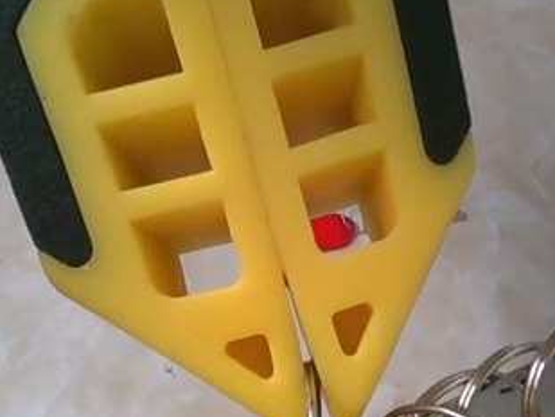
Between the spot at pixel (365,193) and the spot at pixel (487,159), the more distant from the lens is the spot at pixel (487,159).
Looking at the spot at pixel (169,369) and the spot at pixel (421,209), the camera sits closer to the spot at pixel (421,209).
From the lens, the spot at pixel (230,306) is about 8.4 cm away.
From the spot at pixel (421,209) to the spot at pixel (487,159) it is 31.7 cm.
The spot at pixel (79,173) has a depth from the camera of 7.9 cm.
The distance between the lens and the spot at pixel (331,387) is 8.6 cm.
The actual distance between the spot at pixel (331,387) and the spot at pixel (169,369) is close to 23.7 cm.
